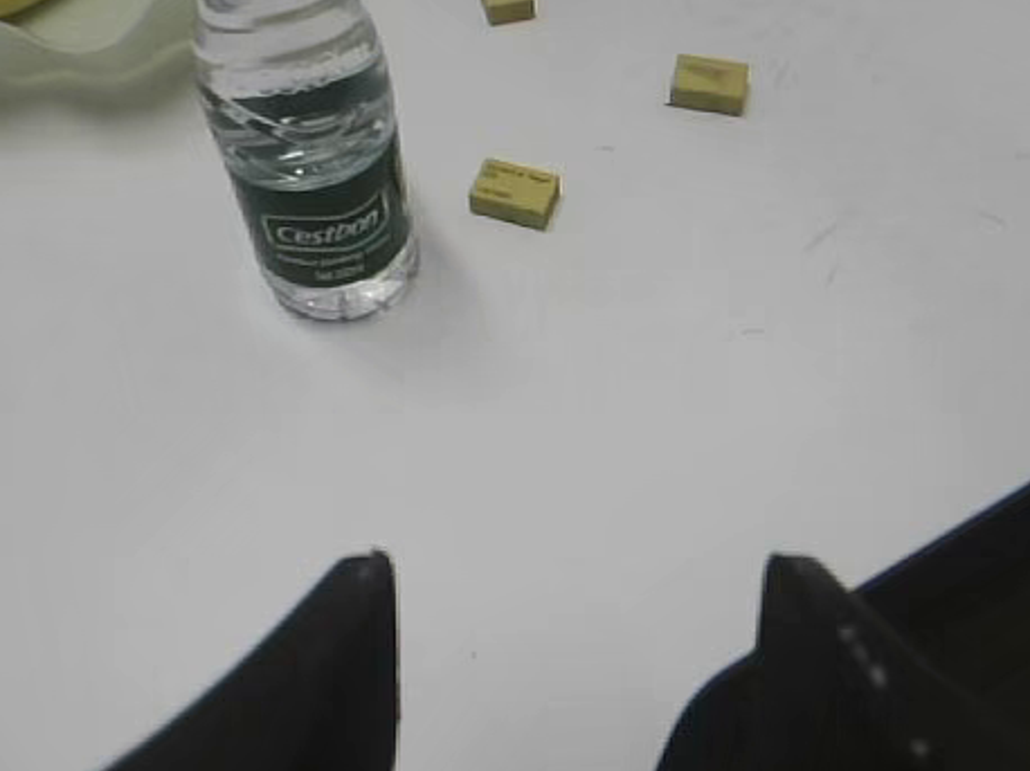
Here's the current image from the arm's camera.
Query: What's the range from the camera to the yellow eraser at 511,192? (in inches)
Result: Along the camera's viewing axis, the yellow eraser at 511,192 is 17.2 inches out.
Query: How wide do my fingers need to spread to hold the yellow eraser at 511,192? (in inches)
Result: The physical width of the yellow eraser at 511,192 comes out to 0.9 inches.
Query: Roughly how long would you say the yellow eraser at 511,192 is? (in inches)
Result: The longest measurement of the yellow eraser at 511,192 is around 1.3 inches.
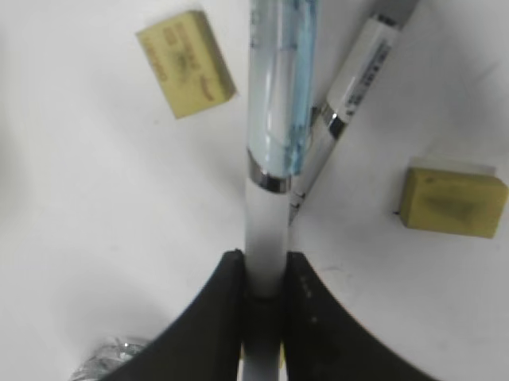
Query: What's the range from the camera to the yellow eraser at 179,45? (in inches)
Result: Along the camera's viewing axis, the yellow eraser at 179,45 is 5.2 inches out.
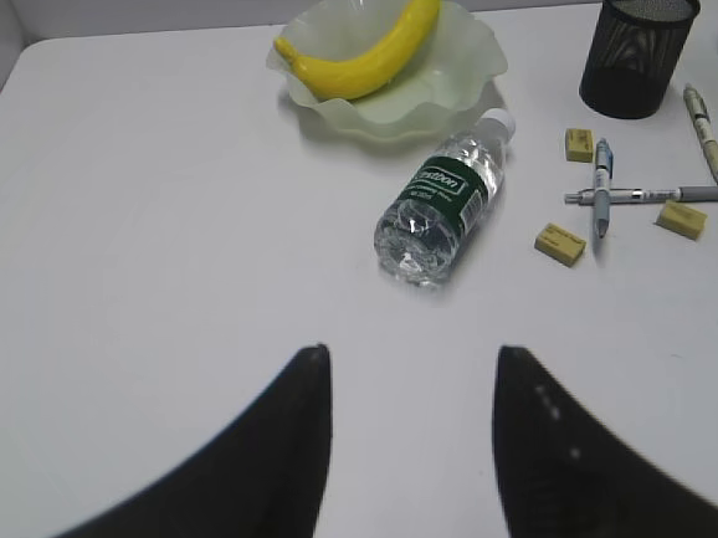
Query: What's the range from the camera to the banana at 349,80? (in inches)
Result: Along the camera's viewing axis, the banana at 349,80 is 22.5 inches out.
